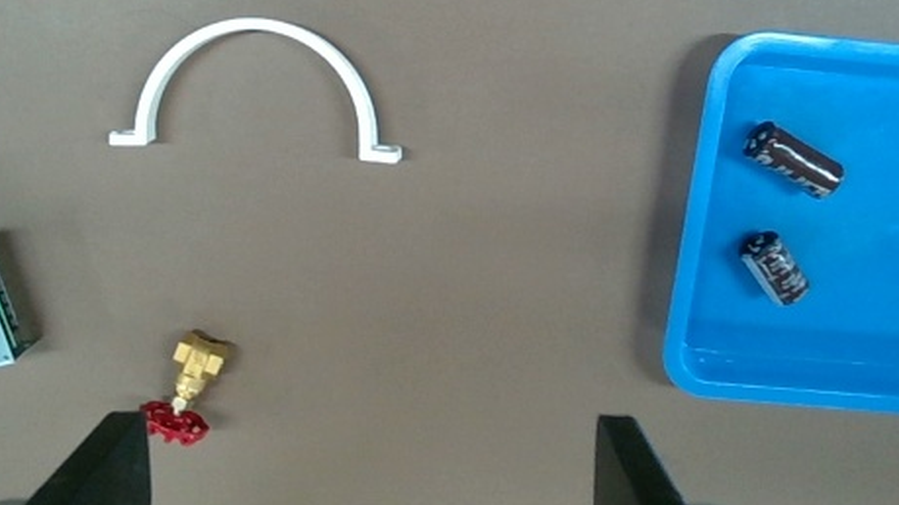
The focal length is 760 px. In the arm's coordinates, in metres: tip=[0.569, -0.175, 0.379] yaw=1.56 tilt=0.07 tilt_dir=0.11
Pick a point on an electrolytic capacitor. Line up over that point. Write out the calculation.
Electrolytic capacitor: pixel (762, 253)
Where the gripper would land: (400, 169)
Gap right in the image ≈ 0.253 m
Gap up in the image ≈ -0.061 m
Image right, in the arm's axes = (cos(yaw), sin(yaw)) = (cos(1.56), sin(1.56)) = (0.011, 1.000)
Image up, in the arm's axes = (-sin(yaw), cos(yaw)) = (-1.000, 0.011)
Move = gap right * image right + gap up * image up = 0.253 * (0.011, 1.000) + (-0.061) * (-1.000, 0.011) = (0.064, 0.252) m
New position = tip + move = (0.569, -0.175) + (0.064, 0.252) = (0.633, 0.077) m
Distance to move = sqrt(0.064^2 + 0.252^2) = 0.260 m
Already lined up (within 0.02 m)? 0.260 >= 0.02, so no
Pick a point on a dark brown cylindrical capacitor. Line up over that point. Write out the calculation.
Dark brown cylindrical capacitor: pixel (776, 149)
Where the gripper would land: (400, 169)
Gap right in the image ≈ 0.256 m
Gap up in the image ≈ 0.013 m
Image right, in the arm's axes = (cos(yaw), sin(yaw)) = (cos(1.56), sin(1.56)) = (0.011, 1.000)
Image up, in the arm's axes = (-sin(yaw), cos(yaw)) = (-1.000, 0.011)
Move = gap right * image right + gap up * image up = 0.256 * (0.011, 1.000) + 0.013 * (-1.000, 0.011) = (-0.010, 0.256) m
New position = tip + move = (0.569, -0.175) + (-0.010, 0.256) = (0.559, 0.081) m
Distance to move = sqrt((-0.010)^2 + 0.256^2) = 0.256 m
Already lined up (within 0.02 m)? 0.256 >= 0.02, so no
